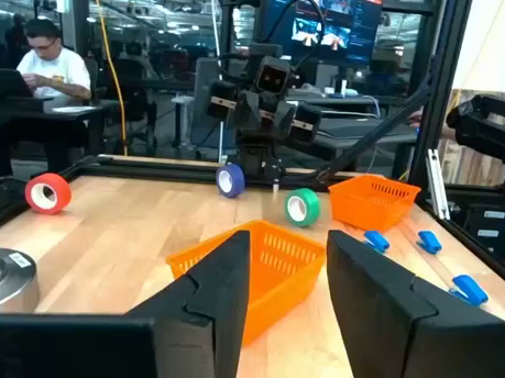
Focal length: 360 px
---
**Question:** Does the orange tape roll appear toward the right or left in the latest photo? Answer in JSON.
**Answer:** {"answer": "left"}

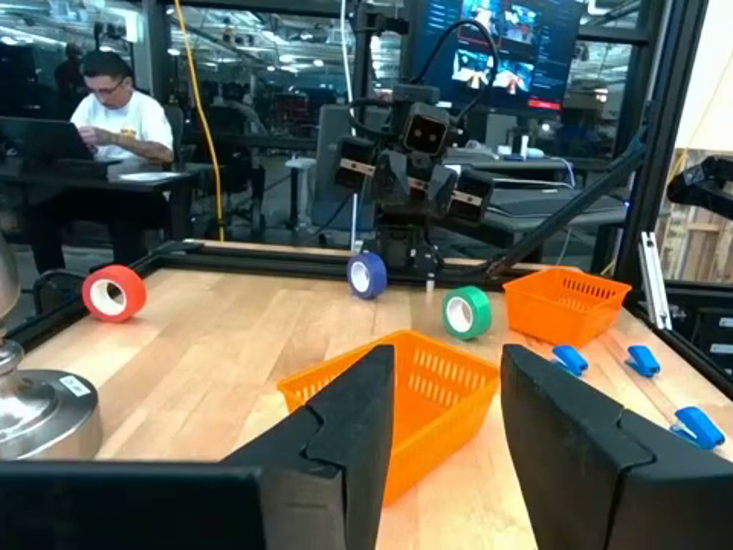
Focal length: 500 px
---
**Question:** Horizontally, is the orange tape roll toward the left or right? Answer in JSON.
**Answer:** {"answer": "left"}

